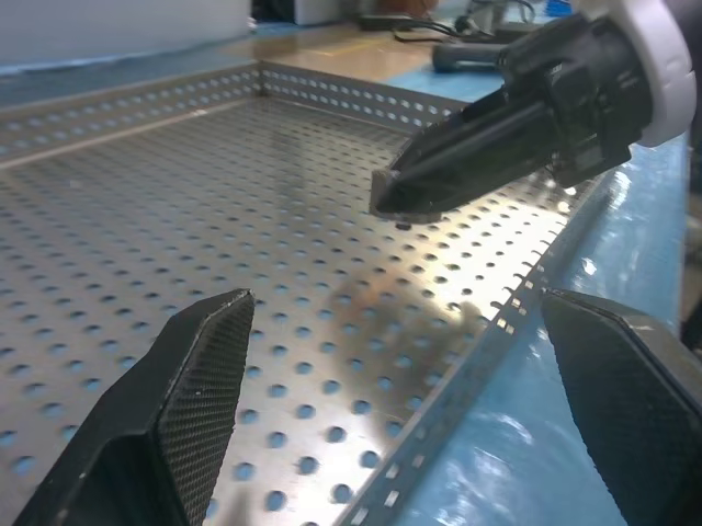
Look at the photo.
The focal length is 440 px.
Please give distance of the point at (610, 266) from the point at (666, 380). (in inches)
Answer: ~7.1 inches.
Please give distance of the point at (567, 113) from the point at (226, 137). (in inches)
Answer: ~12.6 inches.
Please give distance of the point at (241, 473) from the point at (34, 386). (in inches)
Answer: ~3.7 inches.
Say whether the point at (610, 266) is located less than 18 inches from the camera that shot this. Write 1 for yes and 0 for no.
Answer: 1
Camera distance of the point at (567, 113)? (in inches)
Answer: ~6.1 inches.
